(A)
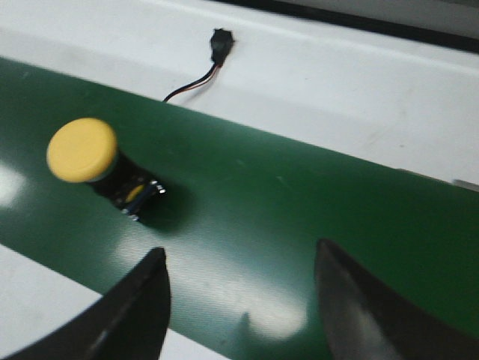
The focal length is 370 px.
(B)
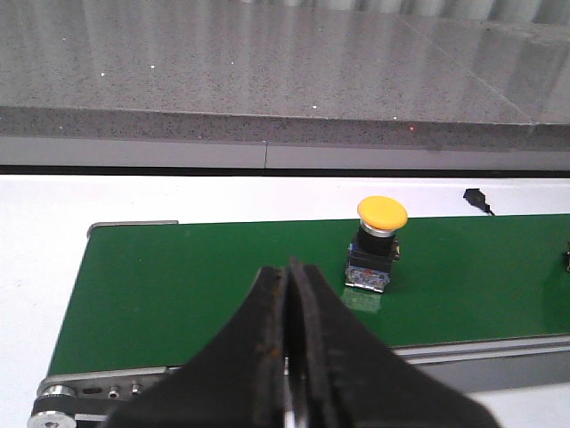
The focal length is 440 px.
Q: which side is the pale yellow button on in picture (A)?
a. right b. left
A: b. left
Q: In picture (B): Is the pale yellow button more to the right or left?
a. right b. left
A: a. right
